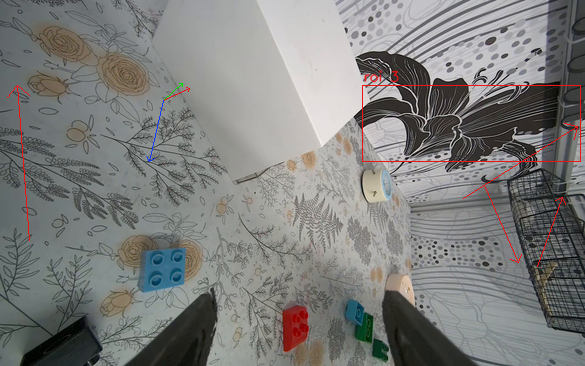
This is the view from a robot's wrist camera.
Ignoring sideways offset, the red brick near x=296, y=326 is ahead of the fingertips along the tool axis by 11.1 centimeters.
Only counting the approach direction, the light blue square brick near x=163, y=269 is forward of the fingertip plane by 7.0 centimeters.
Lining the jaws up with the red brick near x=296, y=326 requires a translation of 0.0 centimeters left and 20.7 centimeters down.
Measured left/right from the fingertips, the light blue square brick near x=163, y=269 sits 11.9 centimeters left.
